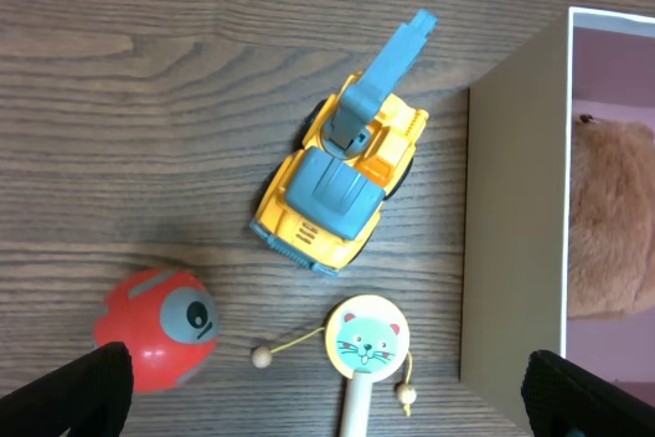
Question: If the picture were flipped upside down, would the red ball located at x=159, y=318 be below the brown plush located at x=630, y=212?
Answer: No.

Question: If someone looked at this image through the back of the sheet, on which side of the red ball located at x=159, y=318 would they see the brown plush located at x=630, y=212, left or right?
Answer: Left.

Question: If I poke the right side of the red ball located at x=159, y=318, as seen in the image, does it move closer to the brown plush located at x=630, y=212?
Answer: No.

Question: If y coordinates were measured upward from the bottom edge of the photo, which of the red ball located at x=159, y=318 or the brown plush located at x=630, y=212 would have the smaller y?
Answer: The red ball.

